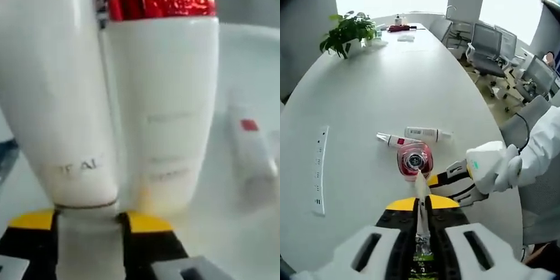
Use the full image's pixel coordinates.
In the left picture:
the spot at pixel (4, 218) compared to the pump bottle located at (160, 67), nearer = the pump bottle located at (160, 67)
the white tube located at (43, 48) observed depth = 1.7 inches
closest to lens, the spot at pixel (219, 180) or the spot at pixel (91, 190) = the spot at pixel (91, 190)
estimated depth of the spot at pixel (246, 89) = 10.2 inches
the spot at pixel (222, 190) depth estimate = 5.5 inches
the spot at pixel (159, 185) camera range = 3.8 inches
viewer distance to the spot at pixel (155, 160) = 3.3 inches
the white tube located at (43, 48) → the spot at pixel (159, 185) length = 3.1 inches
